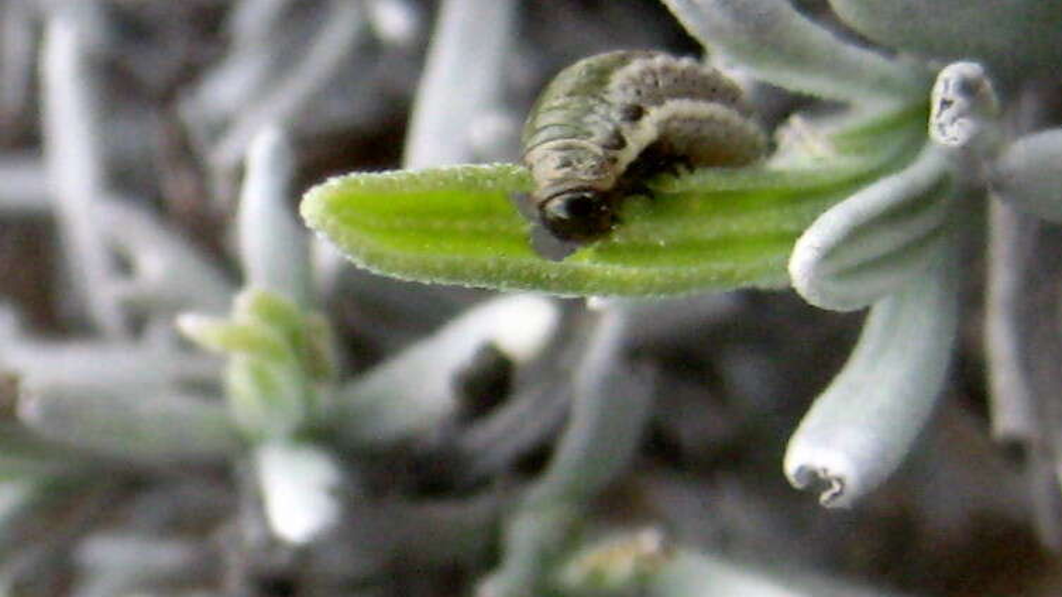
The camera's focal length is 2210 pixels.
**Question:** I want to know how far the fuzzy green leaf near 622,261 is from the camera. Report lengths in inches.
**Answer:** 2.0

